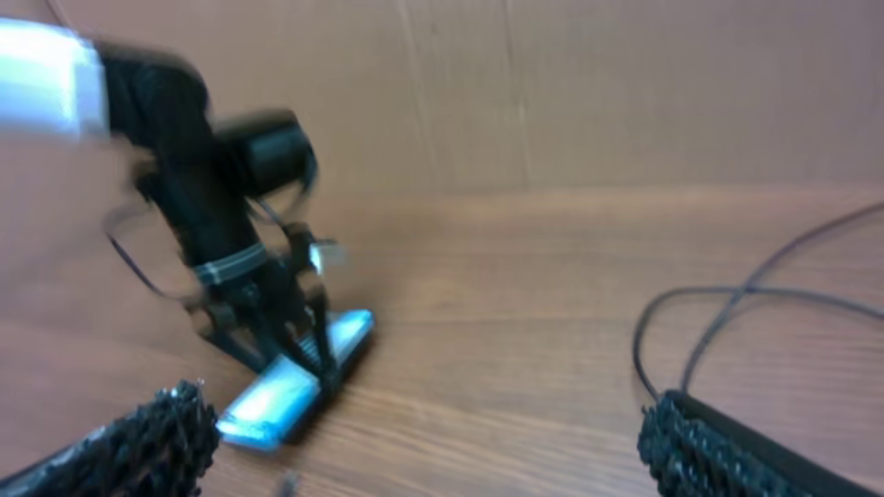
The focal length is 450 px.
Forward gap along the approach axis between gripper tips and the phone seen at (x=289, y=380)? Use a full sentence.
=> Ignoring sideways offset, the phone seen at (x=289, y=380) is ahead of the fingertips along the tool axis by 8.9 inches.
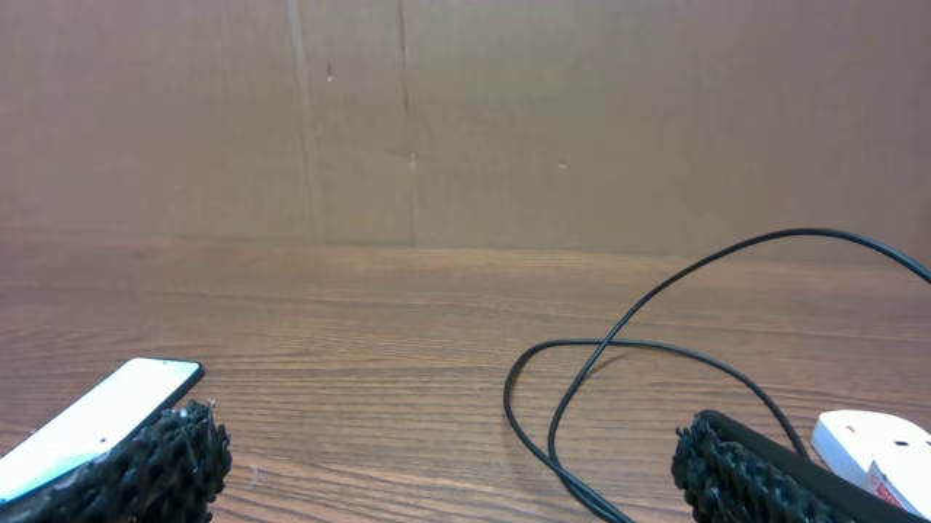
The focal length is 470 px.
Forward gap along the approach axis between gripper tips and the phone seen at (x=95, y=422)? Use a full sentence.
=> Ignoring sideways offset, the phone seen at (x=95, y=422) is ahead of the fingertips along the tool axis by 7.6 inches.
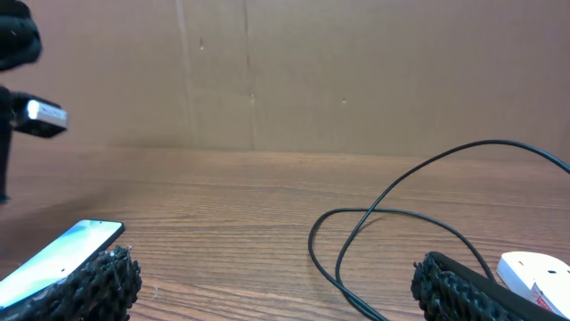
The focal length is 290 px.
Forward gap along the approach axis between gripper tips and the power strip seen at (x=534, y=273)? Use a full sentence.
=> Ignoring sideways offset, the power strip seen at (x=534, y=273) is ahead of the fingertips along the tool axis by 5.7 inches.
